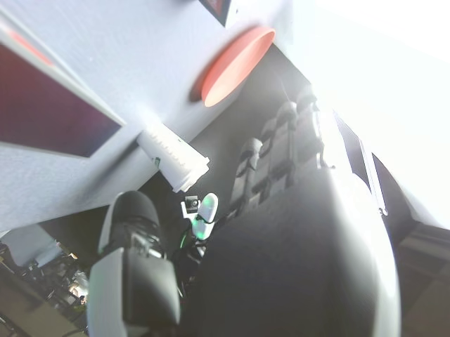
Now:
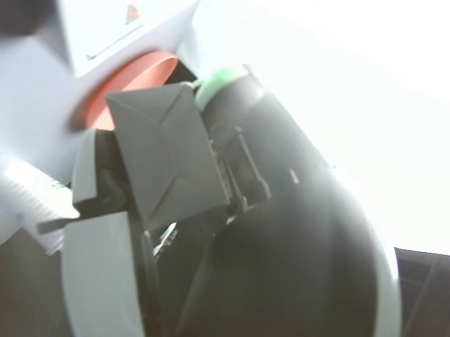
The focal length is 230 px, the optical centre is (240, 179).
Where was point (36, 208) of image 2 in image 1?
[168, 154]
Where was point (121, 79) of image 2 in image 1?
[233, 49]
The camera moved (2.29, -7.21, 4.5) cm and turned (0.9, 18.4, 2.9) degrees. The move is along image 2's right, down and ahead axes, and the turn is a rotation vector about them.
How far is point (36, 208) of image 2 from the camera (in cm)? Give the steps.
In image 1: (168, 154)
Lens distortion: small
Without the rotation = (168, 154) rotated by (-0.9, -18.4, -2.9) degrees = (73, 160)
Parallax in y = 160 - 208 = -48 px
Pixels from centre = 160 - 179 = -19 px
Depth = (focal length * move down - pixels from centre * move ahead) / parallax = (230 * (-7.21) - (-19) * 4.5) / (-48) = (-1658.3 - (-85.5)) / (-48) = -1572.8 / (-48) = 32.8 cm
